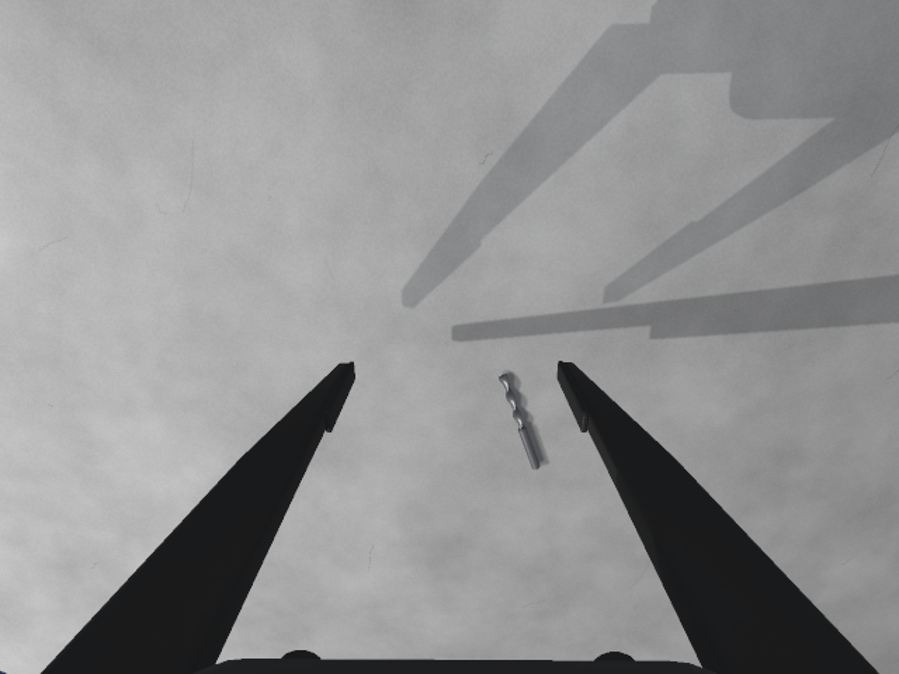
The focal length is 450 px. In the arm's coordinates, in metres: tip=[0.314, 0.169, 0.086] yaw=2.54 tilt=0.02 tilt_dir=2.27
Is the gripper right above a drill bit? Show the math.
Drill bit: pixel (519, 420)
Going straight down, the gripper lands at: (454, 340)
Offset right in the image ≈ 0.029 m
Offset up in the image ≈ -0.038 m
Image right, in the arm's axes = (cos(yaw), sin(yaw)) = (cos(2.54), sin(2.54)) = (-0.824, 0.566)
Image up, in the arm's axes = (-sin(yaw), cos(yaw)) = (-0.566, -0.824)
Move = offset right * image right + offset up * image up = 0.029 * (-0.824, 0.566) + (-0.038) * (-0.566, -0.824) = (-0.002, 0.048) m
New position = tip + move = (0.314, 0.169) + (-0.002, 0.048) = (0.312, 0.217) m
Distance to move = sqrt((-0.002)^2 + 0.048^2) = 0.048 m
Lined up (within 0.02 m)? 0.048 >= 0.02, so no
